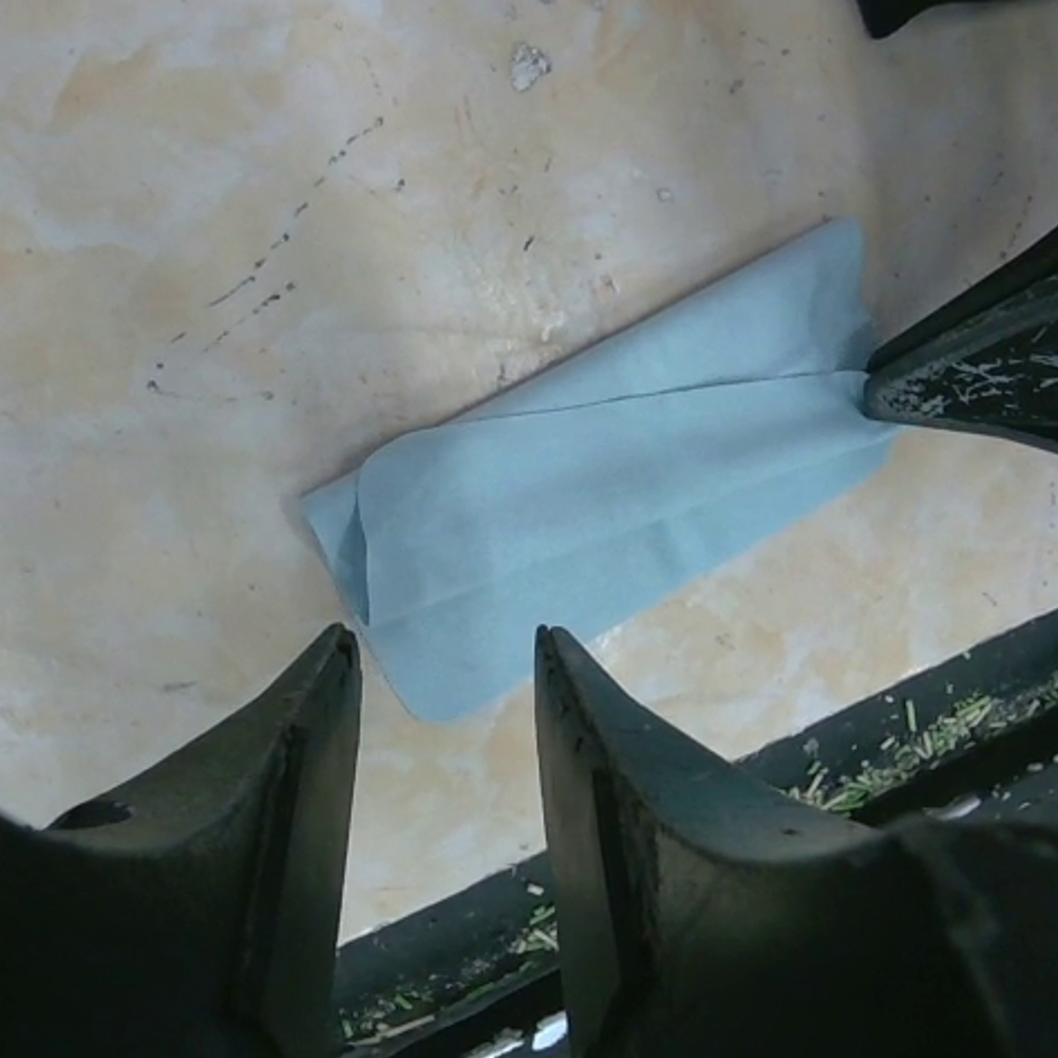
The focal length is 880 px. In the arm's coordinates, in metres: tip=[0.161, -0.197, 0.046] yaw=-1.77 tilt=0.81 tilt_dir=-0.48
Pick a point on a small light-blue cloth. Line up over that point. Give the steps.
Small light-blue cloth: pixel (667, 448)
Going straight down, the gripper lands at: (402, 613)
Offset right in the image: about 0.061 m
Offset up in the image: about 0.034 m
Image right, in the arm's axes = (cos(yaw), sin(yaw)) = (cos(-1.77), sin(-1.77)) = (-0.198, -0.980)
Image up, in the arm's axes = (-sin(yaw), cos(yaw)) = (0.980, -0.198)
Move = offset right * image right + offset up * image up = 0.061 * (-0.198, -0.980) + 0.034 * (0.980, -0.198) = (0.021, -0.067) m
Goal = tip + move = (0.161, -0.197) + (0.021, -0.067) = (0.182, -0.264) m
Distance to move = sqrt(0.021^2 + (-0.067)^2) = 0.070 m
Lined up already (within 0.02 m)? 0.070 >= 0.02, so no
